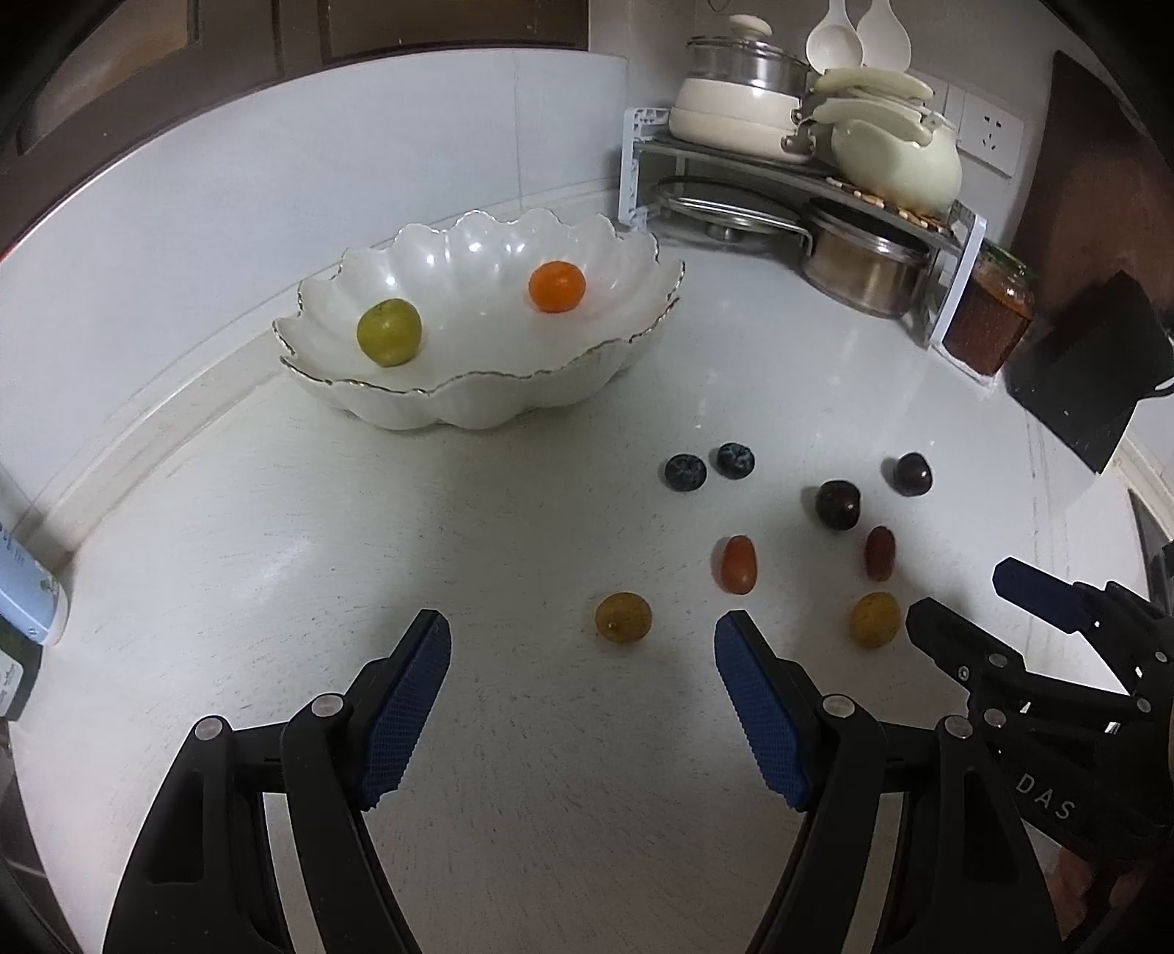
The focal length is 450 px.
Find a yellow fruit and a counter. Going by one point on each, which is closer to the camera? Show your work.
Yellow fruit: pixel (622, 618), depth ≈ 17.8 cm
Counter: pixel (514, 771), depth ≈ 15.4 cm
Comparison: 15.4 < 17.8
Answer: counter
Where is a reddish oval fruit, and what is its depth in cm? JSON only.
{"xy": [736, 563], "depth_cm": 19.9}
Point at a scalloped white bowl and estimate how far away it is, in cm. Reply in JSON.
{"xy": [632, 346], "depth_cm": 22.9}
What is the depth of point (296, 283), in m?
0.302
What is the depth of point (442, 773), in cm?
15.1
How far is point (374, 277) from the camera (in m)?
0.326
